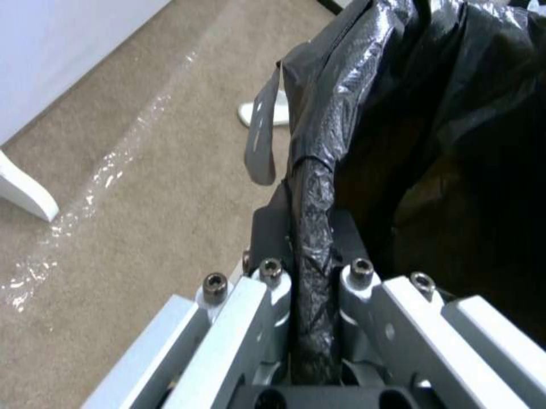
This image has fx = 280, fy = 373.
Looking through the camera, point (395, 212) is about 200 mm away.
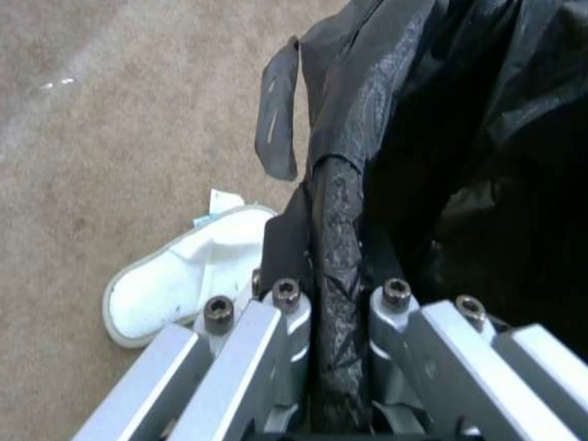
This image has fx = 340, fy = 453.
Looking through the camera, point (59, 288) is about 411 mm away.
